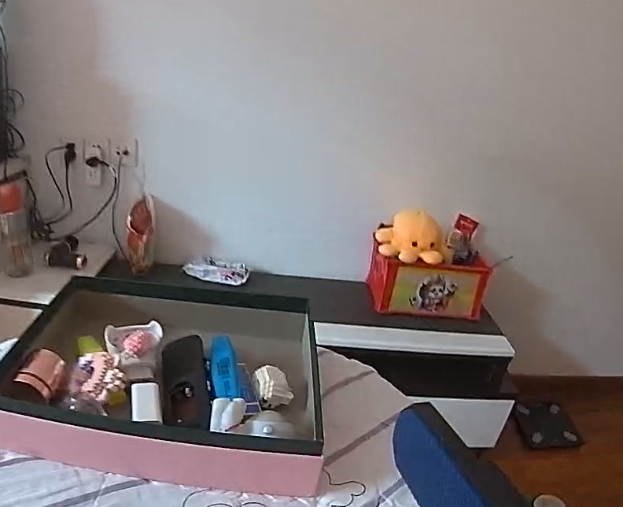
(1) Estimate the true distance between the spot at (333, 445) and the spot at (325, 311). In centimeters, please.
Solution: Approximately 91.2 cm.
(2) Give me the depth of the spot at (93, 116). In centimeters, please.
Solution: Approximately 130.6 cm.
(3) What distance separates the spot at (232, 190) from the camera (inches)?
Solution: Approximately 56.0 in.
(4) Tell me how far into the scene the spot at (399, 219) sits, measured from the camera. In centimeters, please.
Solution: Approximately 133.5 cm.
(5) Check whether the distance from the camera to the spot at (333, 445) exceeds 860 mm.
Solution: Nope.
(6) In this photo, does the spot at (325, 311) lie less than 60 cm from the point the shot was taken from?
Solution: Nope.
